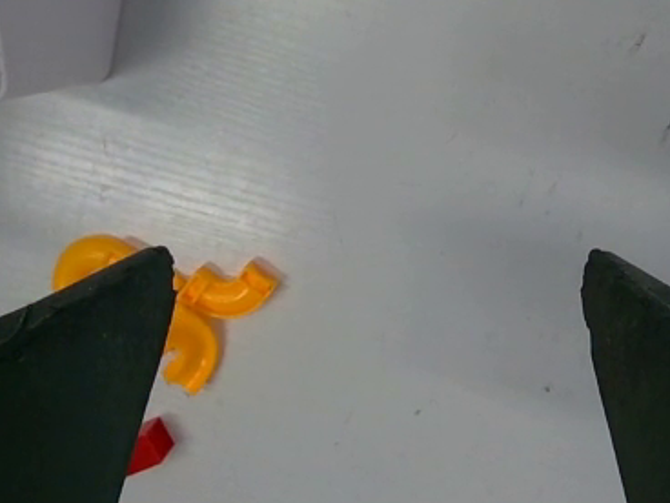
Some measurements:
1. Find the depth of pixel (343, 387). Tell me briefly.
331 mm.
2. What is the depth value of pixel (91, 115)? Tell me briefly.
Looks like 315 mm.
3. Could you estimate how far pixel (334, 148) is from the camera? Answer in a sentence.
It's 300 mm away.
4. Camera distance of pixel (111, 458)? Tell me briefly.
128 mm or so.
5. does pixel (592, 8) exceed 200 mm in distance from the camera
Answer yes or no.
yes
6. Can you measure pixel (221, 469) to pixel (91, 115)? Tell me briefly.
174 mm or so.
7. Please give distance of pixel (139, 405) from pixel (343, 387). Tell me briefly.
approx 199 mm
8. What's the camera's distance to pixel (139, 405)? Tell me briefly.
Roughly 139 mm from the viewpoint.
